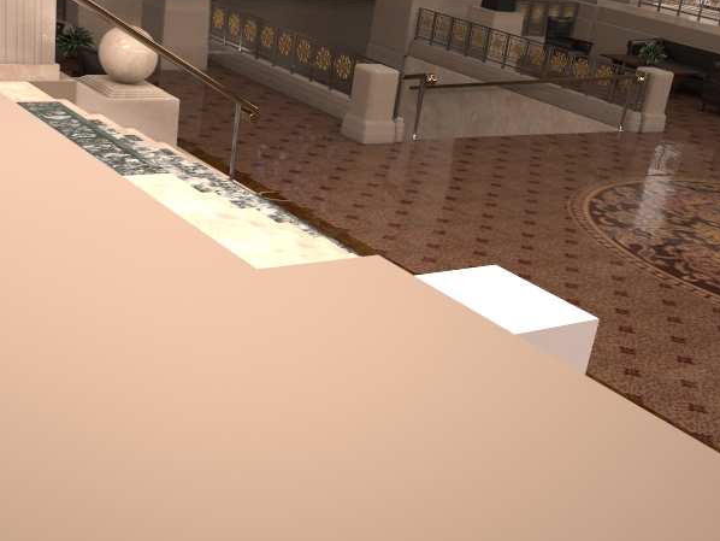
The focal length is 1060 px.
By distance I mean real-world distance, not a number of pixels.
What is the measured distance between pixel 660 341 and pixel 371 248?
243 cm

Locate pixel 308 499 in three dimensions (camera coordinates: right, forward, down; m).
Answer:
(-0.17, 3.38, 0.74)

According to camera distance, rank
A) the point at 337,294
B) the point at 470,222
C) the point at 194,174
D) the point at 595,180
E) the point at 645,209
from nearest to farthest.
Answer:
the point at 337,294 → the point at 194,174 → the point at 470,222 → the point at 645,209 → the point at 595,180

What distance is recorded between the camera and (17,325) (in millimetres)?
4273

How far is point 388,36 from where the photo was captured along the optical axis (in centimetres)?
1886

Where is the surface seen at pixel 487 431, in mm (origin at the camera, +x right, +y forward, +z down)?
(481, 3999, 612)

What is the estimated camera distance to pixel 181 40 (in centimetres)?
1448

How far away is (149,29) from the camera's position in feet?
47.9

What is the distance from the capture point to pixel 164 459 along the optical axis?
3.48 meters

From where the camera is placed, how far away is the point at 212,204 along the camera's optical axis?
20.1 ft

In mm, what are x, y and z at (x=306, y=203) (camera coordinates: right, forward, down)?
(-490, 9735, -607)

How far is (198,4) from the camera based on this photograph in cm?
1445

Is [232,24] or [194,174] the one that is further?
[232,24]

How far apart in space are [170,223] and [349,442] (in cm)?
235

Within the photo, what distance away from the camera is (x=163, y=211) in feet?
19.3

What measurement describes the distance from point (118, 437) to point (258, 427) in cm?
51

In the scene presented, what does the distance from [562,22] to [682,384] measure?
13526mm

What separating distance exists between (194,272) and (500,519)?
2230 mm

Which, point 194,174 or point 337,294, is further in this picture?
point 194,174

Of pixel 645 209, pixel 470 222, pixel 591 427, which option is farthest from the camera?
pixel 645 209

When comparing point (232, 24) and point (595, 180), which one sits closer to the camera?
point (595, 180)

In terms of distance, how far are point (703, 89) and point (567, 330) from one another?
12778 mm

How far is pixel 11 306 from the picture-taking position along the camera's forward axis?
175 inches
